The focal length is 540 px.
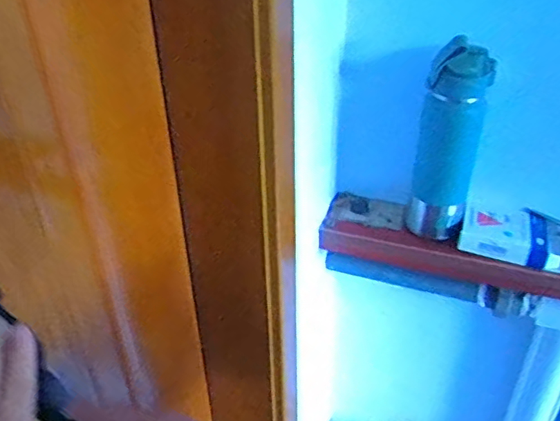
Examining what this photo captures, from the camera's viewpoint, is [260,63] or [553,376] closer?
[260,63]

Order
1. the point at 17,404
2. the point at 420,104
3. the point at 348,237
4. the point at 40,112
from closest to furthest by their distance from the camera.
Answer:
the point at 17,404, the point at 40,112, the point at 420,104, the point at 348,237

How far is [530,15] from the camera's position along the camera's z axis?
0.609m

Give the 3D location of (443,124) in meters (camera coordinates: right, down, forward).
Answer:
(0.224, -0.117, 0.745)

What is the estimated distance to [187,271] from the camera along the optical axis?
2.150 feet

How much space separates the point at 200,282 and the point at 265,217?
7.77 inches

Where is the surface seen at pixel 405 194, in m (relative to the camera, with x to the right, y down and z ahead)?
(0.204, -0.025, 0.884)

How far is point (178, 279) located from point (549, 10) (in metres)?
0.518

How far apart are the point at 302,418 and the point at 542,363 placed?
0.578 m

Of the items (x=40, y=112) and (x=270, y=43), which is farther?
(x=270, y=43)

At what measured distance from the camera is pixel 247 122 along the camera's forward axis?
0.518 metres

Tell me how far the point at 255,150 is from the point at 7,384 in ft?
1.009

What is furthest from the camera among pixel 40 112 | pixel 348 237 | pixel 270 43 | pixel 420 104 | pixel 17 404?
pixel 348 237

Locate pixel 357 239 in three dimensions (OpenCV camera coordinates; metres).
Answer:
(0.115, 0.043, 0.813)

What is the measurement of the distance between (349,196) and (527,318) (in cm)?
33.0

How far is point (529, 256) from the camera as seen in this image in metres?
0.748

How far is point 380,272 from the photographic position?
2.922ft

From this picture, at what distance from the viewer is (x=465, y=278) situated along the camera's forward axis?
2.589ft

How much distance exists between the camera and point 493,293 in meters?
0.829

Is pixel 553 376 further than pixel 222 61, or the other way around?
pixel 553 376

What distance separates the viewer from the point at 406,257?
2.647ft

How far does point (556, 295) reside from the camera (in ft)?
2.461
